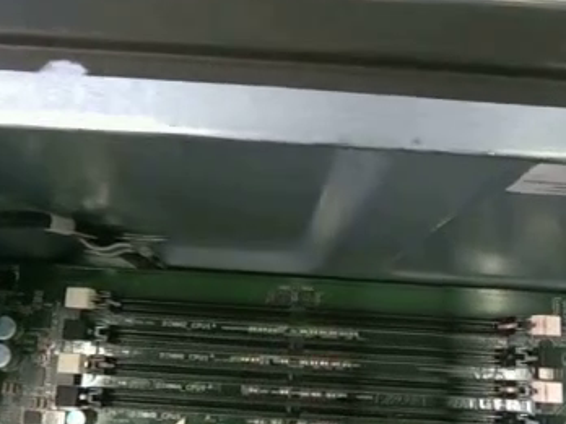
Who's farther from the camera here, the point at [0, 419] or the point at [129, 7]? the point at [0, 419]
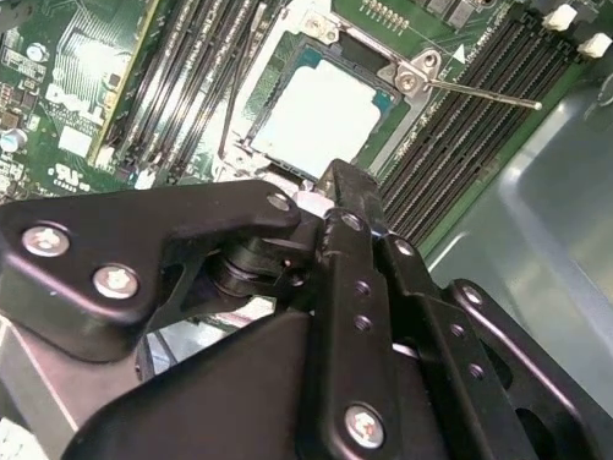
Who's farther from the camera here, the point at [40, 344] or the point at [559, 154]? the point at [559, 154]
